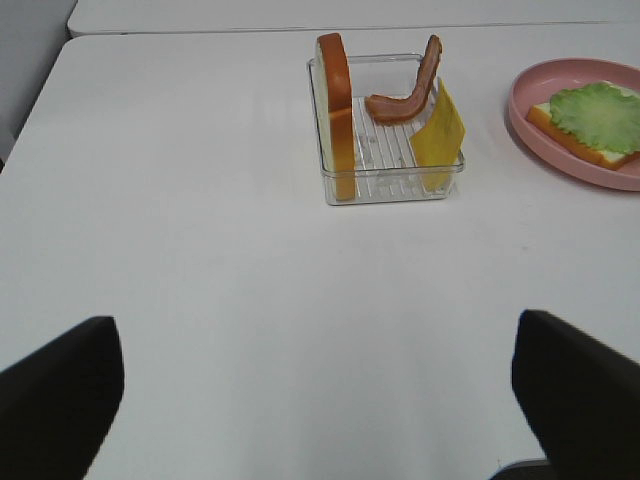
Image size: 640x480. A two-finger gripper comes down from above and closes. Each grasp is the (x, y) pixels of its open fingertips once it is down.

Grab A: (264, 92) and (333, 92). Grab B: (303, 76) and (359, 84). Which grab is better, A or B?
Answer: B

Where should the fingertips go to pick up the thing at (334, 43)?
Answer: [[318, 99], [355, 97]]

